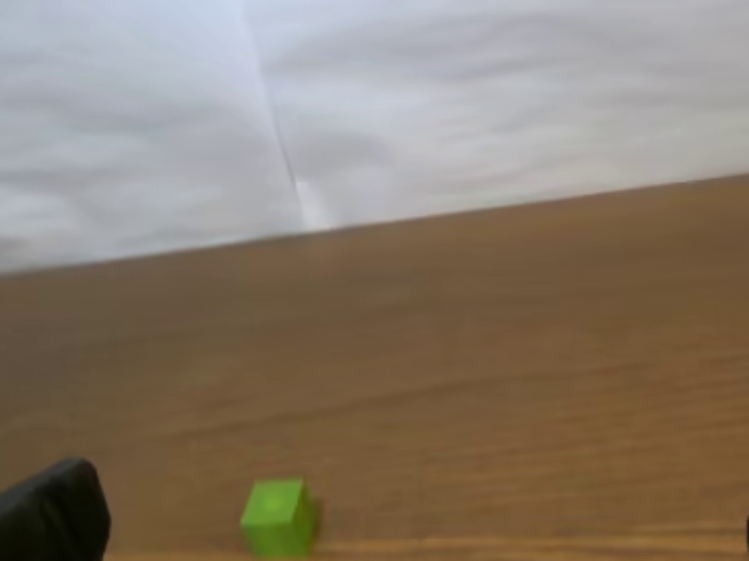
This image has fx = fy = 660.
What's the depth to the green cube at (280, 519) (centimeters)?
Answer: Relative to the camera, the green cube at (280, 519) sits at a depth of 31.5 centimeters.
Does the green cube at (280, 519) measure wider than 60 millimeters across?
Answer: No.
